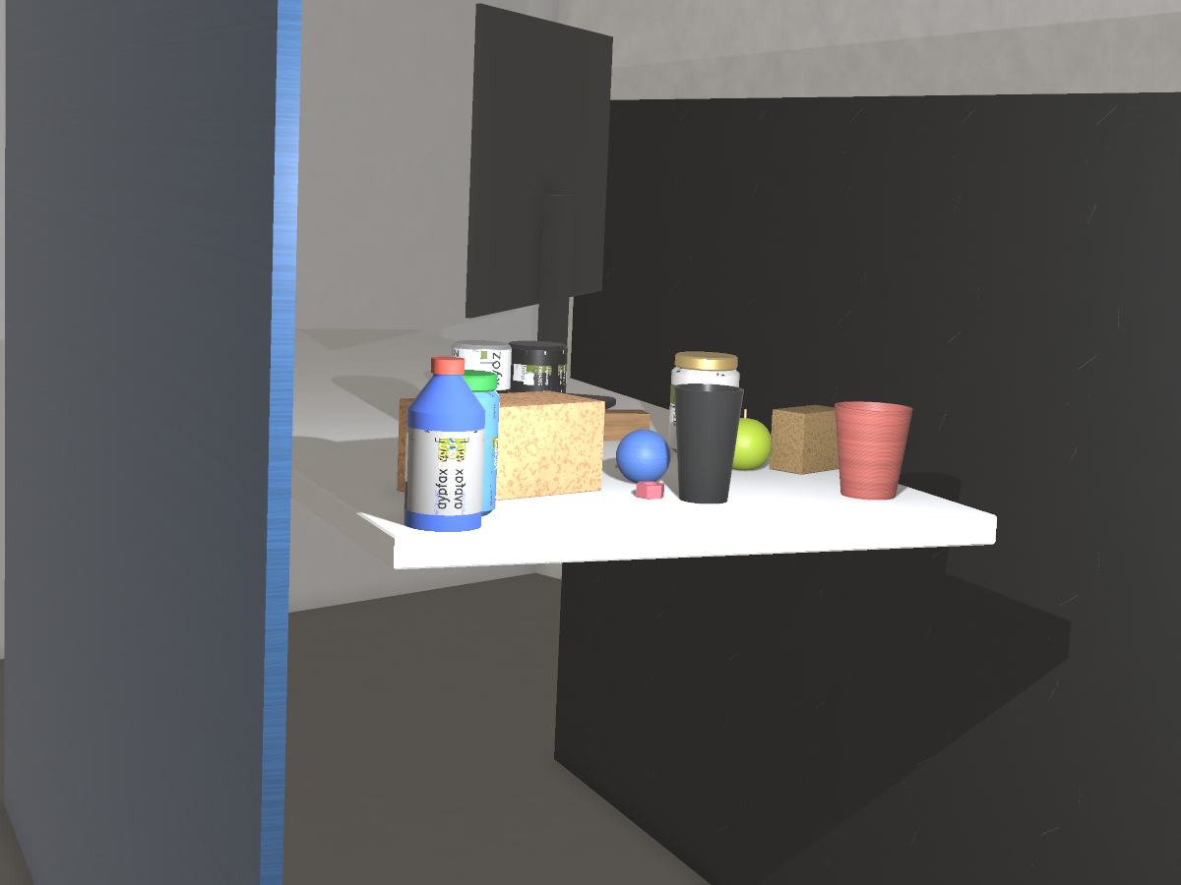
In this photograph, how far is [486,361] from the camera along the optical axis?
2.214 metres

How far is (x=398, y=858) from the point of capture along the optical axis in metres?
3.355

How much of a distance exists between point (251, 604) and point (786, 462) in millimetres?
689

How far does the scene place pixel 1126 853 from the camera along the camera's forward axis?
2.296 m

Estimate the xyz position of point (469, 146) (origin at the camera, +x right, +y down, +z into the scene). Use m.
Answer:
(-0.316, -0.777, 5.271)

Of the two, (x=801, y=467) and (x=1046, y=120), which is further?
(x=1046, y=120)

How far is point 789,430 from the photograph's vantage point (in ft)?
7.206

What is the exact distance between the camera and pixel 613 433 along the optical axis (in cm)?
238.2

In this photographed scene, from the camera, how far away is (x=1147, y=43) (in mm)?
4204

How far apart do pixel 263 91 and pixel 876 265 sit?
4.226 ft

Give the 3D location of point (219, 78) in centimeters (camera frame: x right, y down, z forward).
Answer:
(-33.8, -33.3, 183.8)

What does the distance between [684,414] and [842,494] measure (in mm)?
209

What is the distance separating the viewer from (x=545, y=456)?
198.1 centimetres

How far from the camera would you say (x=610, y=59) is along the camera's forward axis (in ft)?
9.348

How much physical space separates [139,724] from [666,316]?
1416 millimetres

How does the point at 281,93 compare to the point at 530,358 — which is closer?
the point at 281,93

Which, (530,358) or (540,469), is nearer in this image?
(540,469)

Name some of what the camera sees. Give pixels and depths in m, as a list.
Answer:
- ball [643, 456]: 2.054 m
